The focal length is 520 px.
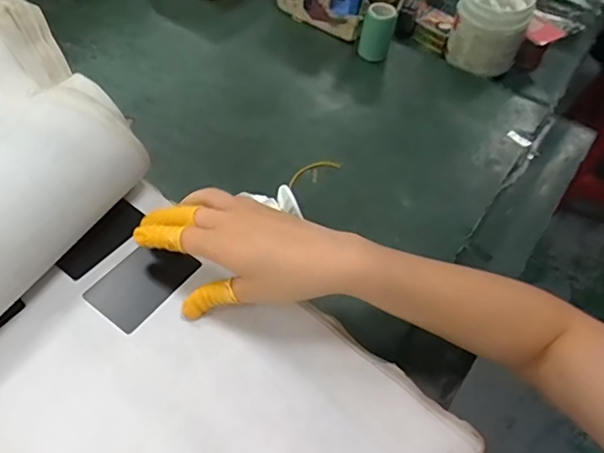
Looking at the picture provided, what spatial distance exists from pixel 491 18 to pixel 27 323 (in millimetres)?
621

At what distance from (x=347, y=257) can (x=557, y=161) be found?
15.90 inches

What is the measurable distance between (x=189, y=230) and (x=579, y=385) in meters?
0.294

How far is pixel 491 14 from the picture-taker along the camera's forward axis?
652 millimetres

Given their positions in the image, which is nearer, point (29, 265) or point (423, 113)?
point (29, 265)

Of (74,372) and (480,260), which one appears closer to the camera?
(74,372)

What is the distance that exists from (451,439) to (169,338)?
0.219 metres

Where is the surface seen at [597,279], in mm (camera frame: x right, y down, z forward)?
(782, 139, 1408)

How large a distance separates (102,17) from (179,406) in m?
0.555

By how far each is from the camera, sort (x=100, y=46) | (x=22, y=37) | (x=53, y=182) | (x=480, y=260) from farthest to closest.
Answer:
(x=100, y=46) > (x=22, y=37) > (x=480, y=260) > (x=53, y=182)

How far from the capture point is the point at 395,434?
371mm

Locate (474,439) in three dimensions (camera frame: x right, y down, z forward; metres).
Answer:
(0.126, 0.156, 0.385)

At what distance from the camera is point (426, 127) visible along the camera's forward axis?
60.5cm

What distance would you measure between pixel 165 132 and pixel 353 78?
25.6 centimetres

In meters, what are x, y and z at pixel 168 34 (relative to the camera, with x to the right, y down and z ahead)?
(-0.177, -0.256, 0.675)

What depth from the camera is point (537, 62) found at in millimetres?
746

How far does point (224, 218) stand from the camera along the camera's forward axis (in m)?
0.390

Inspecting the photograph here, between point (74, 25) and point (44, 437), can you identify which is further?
point (74, 25)

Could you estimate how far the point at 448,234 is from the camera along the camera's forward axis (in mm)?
535

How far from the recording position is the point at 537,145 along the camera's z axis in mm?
633

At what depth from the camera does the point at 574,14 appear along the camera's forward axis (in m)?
0.783

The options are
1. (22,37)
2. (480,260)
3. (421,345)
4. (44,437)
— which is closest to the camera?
(44,437)

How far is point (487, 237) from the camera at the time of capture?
55.3cm
